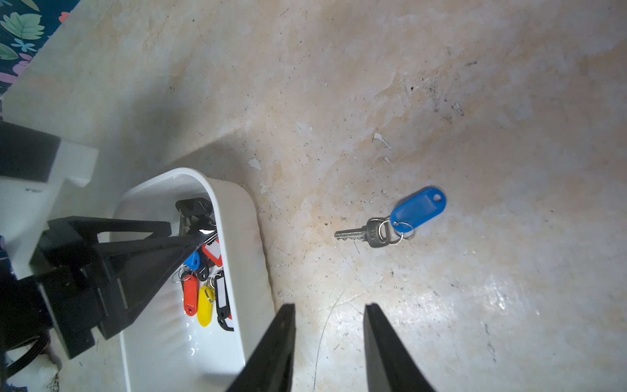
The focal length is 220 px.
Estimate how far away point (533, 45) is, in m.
0.163
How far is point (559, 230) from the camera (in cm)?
15.6
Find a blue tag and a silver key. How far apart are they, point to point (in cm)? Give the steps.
Blue tag: pixel (425, 206), depth ~ 18.4 cm
Silver key: pixel (366, 233), depth ~ 20.3 cm
Gap across the image ~ 5.1 cm
Depth gap = 20.3 - 18.4 = 1.9 cm
Distance = sqrt(gap across the image**2 + depth gap**2) = sqrt(5.1**2 + 1.9**2) = 5.4 cm
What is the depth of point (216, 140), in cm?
27.4
